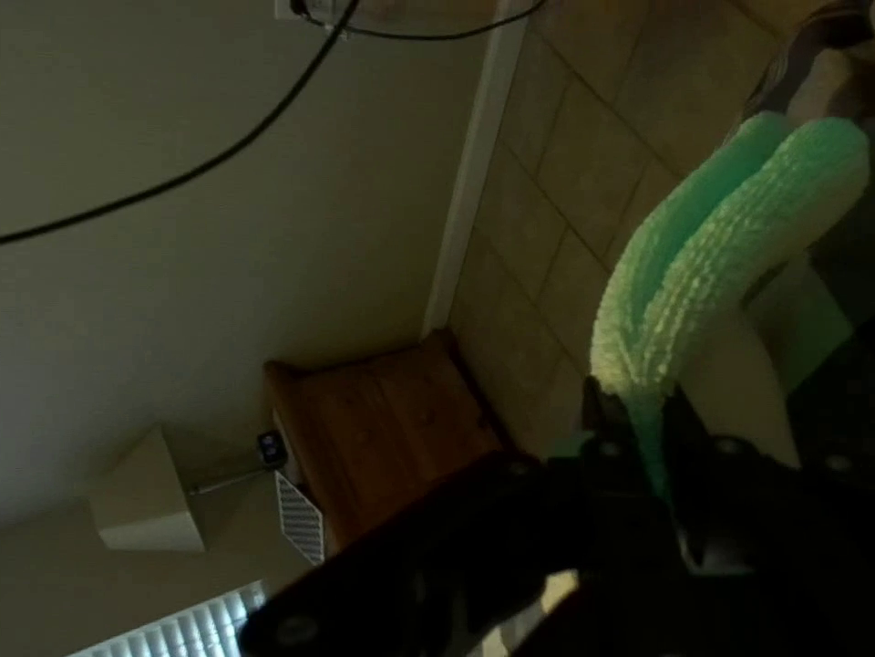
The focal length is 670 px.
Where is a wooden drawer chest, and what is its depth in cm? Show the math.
Pixel: (375, 429)
Endpoints: (296, 460), (468, 383)
Apparent size = sqrt((468 - 296)^2 + (460 - 383)^2) = 188 px
Actual size: about 65.4 cm
Distance = focal length * actual size / apparent size = 670 * 65.4 / 188 = 233.1 cm
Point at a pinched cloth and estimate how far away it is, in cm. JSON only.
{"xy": [729, 210], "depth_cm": 16.9}
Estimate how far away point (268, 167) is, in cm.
170.0
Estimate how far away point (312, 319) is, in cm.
219.8
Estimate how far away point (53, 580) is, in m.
2.129
